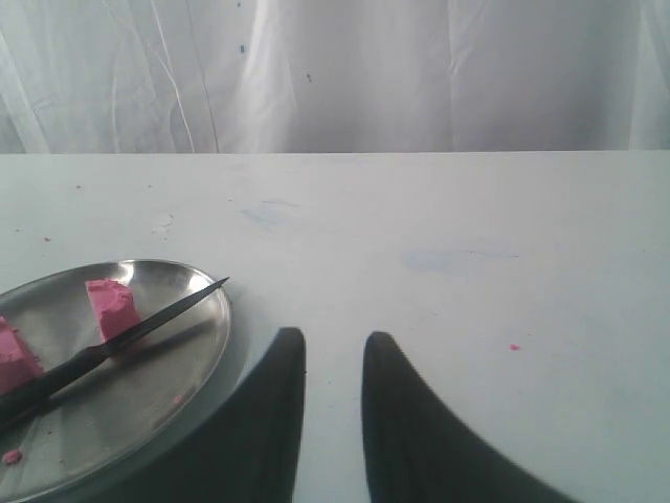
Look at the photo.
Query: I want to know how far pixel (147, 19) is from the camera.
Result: 0.766 m
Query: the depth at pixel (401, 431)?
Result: 0.077 m
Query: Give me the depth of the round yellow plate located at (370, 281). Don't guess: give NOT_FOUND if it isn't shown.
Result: NOT_FOUND
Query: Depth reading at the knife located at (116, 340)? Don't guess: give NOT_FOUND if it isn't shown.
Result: 0.403 m
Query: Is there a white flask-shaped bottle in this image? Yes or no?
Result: No
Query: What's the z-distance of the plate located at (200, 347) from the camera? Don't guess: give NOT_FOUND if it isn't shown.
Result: 0.405 m
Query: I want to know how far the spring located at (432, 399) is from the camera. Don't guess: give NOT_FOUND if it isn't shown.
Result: NOT_FOUND
